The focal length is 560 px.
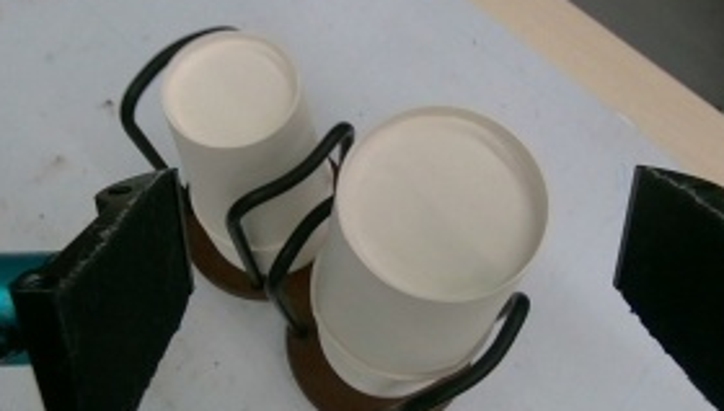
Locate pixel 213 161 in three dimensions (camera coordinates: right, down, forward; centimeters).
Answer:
(-5.7, -1.7, 21.8)

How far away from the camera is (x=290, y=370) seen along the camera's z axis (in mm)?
318

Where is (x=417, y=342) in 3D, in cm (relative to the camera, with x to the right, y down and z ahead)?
(1.7, 4.3, 17.6)

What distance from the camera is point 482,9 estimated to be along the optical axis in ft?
1.436

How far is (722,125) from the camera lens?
0.407m

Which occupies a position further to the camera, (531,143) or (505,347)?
(531,143)

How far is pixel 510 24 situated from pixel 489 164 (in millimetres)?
316

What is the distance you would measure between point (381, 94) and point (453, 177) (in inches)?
9.77

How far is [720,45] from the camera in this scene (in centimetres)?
127.3

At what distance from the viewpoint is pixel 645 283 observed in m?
0.102

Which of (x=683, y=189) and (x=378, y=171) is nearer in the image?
(x=683, y=189)

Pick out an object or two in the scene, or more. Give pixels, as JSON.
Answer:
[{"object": "cup holder", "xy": [355, 386]}]

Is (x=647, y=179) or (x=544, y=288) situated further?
(x=544, y=288)

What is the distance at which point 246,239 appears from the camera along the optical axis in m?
0.273

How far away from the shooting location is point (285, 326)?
0.328m

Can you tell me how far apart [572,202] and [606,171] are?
3.4cm

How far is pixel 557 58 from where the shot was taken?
422mm

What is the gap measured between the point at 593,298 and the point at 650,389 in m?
0.059
